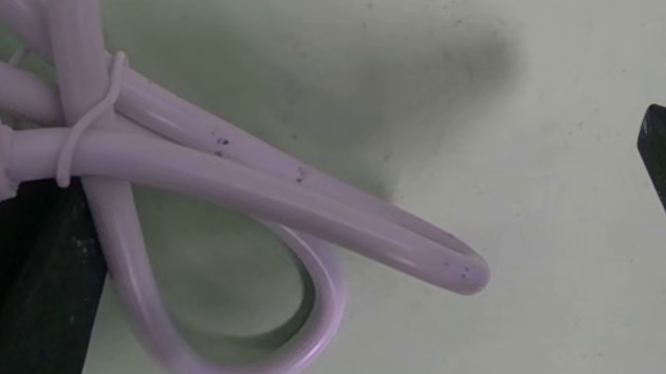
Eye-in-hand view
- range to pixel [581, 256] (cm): 15.7
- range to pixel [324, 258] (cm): 13.1
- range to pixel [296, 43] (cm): 12.2
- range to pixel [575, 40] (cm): 14.1
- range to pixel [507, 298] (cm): 15.3
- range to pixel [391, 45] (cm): 12.8
